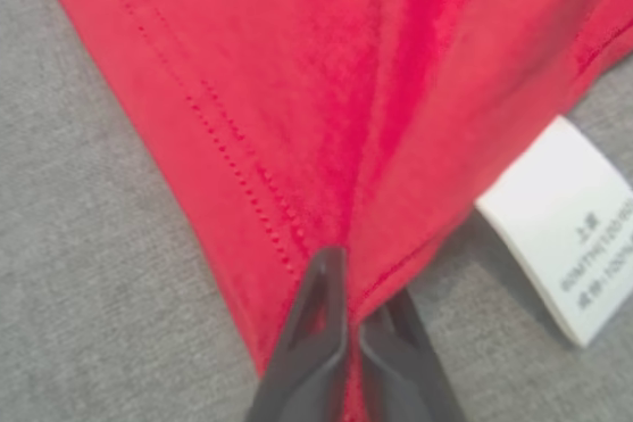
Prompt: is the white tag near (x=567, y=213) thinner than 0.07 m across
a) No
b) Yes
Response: b)

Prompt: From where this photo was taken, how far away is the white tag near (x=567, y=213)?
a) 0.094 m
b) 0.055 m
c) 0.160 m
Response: a)

